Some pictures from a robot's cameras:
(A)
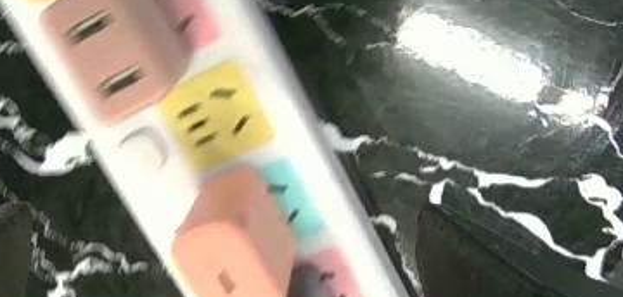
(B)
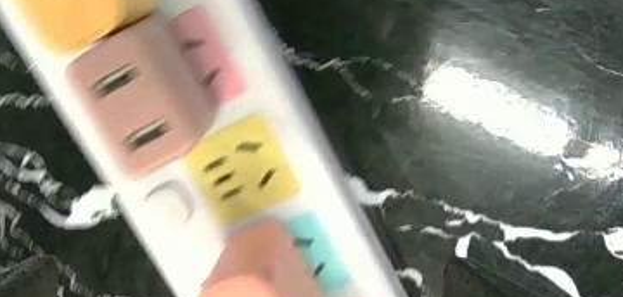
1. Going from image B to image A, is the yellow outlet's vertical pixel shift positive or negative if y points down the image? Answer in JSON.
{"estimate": "negative"}
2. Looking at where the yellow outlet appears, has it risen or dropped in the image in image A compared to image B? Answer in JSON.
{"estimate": "risen"}
